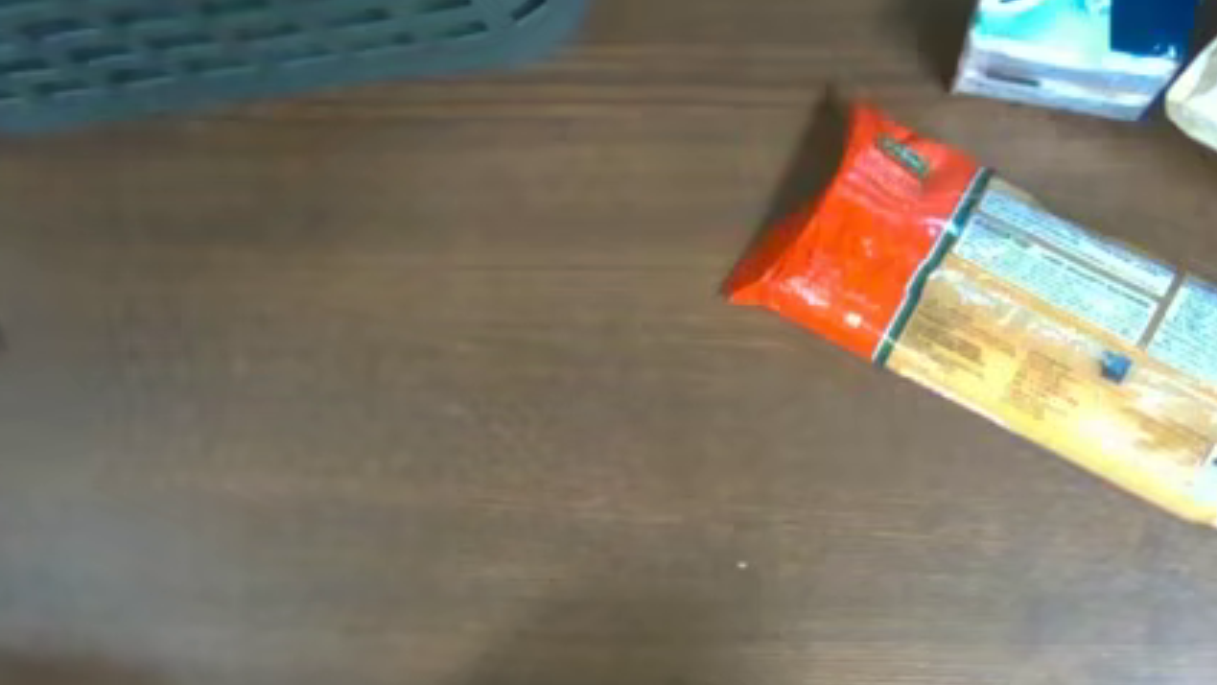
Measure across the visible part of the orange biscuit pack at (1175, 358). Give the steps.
Real size ≈ 7.9 cm
Endpoints: (1112, 480), (1213, 285)
Size in pixels = √((1213 − 1112)² + (480 − 285)²) = 220 px
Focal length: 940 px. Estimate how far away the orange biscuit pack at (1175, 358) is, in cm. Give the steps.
Depth = focal length × real size / size in pixels = 940 × 7.9 / 220 = 33.8 cm
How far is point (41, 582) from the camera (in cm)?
43.5
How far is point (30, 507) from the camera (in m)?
0.44
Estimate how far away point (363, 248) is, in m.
0.42
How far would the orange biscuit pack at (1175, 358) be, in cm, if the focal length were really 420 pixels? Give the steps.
Depth = focal length × real size / size in pixels = 420 × 7.9 / 220 = 15.1 cm
